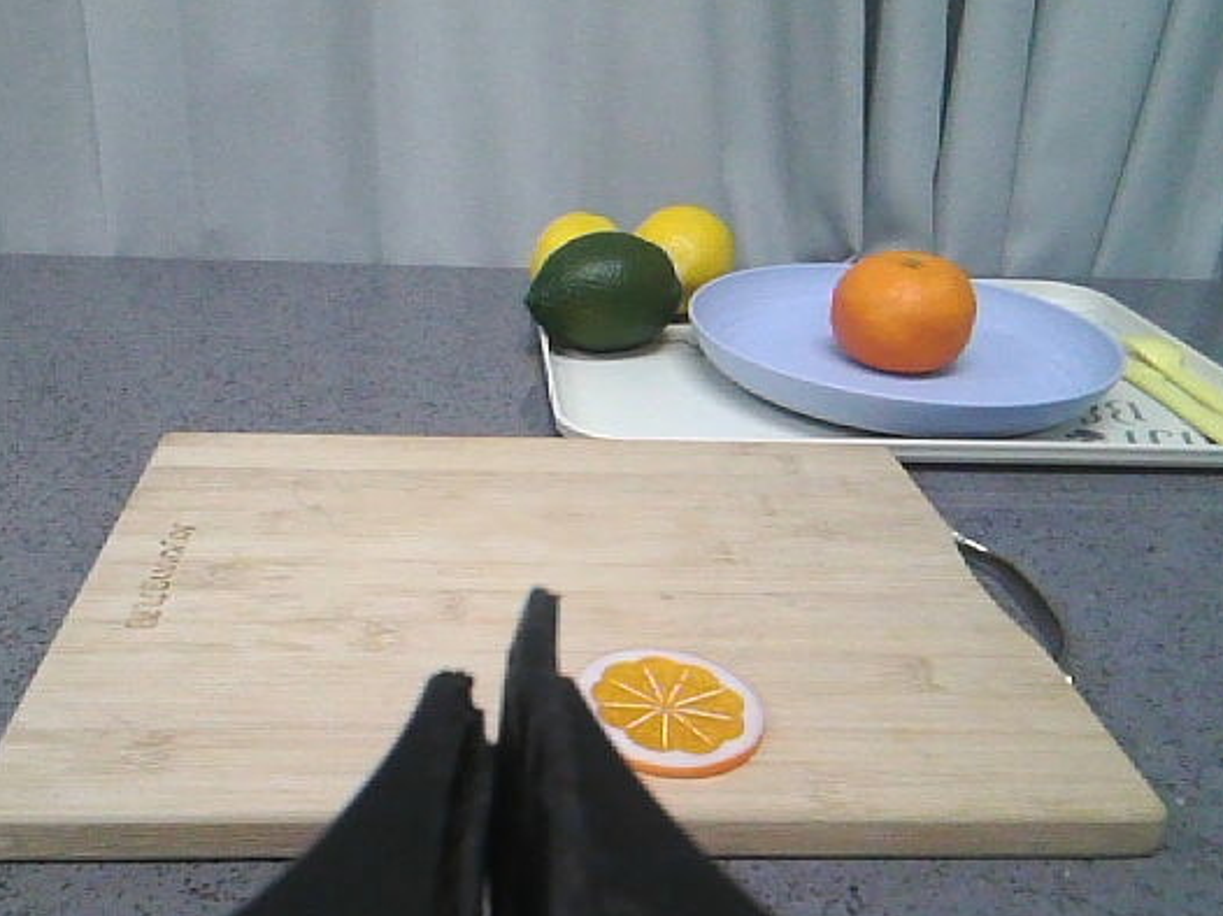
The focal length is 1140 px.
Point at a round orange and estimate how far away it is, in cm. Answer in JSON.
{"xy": [900, 303], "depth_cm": 60.1}
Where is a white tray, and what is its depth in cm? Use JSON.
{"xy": [659, 391], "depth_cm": 62.0}
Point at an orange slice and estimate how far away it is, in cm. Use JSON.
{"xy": [680, 717], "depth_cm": 34.2}
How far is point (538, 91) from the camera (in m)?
0.77
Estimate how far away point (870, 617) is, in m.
0.40
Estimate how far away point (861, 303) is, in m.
0.61
